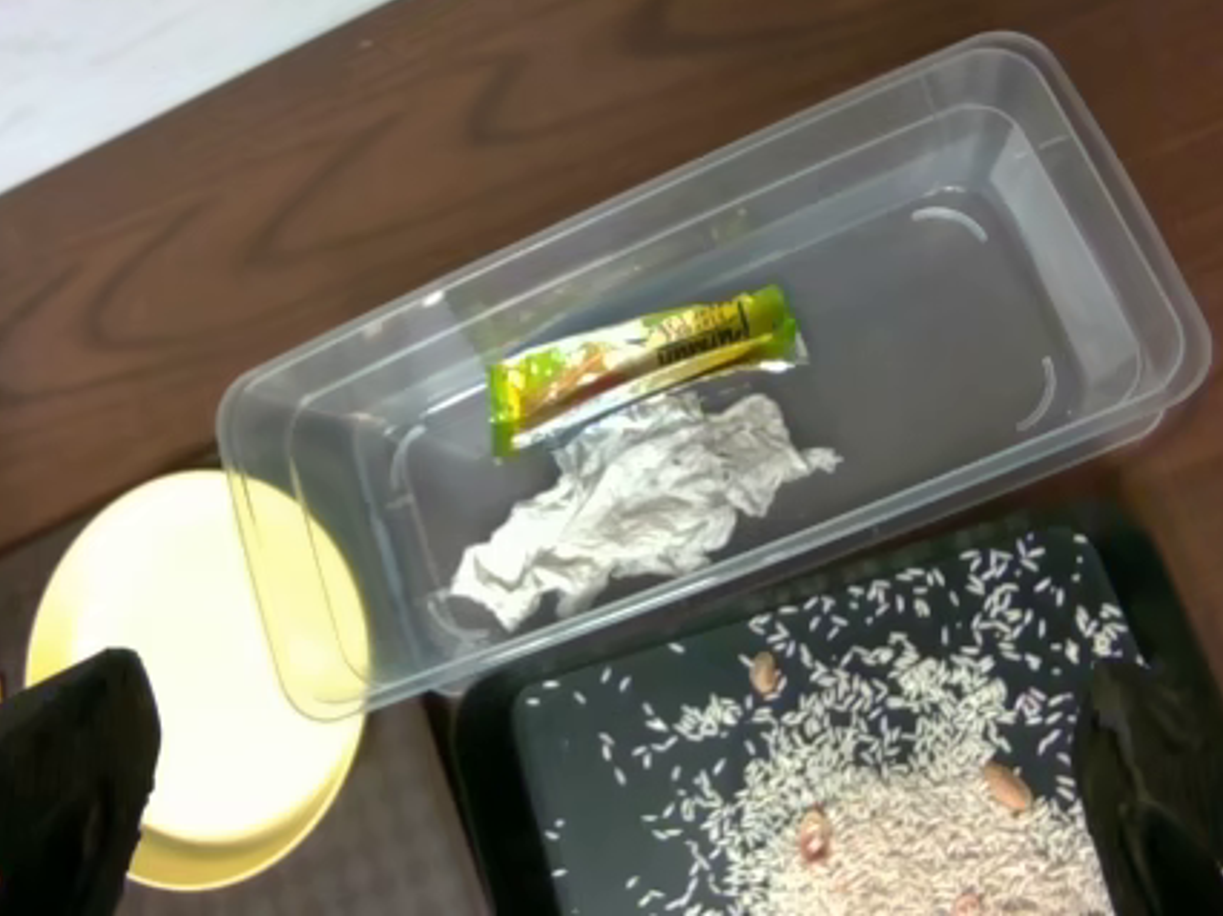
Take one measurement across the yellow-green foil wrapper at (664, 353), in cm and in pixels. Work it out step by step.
Physical size ≈ 13.3 cm
Edges: (491, 411), (788, 312)
Apparent size = √((788 − 491)² + (411 − 312)²) = 313 px
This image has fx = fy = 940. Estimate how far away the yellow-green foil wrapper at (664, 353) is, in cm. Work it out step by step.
Depth = focal length × physical size / apparent size = 940 × 13.3 / 313 = 39.9 cm
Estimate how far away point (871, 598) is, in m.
0.371
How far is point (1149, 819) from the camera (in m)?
0.081
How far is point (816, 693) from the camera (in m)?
0.370
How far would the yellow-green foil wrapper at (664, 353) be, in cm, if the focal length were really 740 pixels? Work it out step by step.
Depth = focal length × physical size / apparent size = 740 × 13.3 / 313 = 31.4 cm
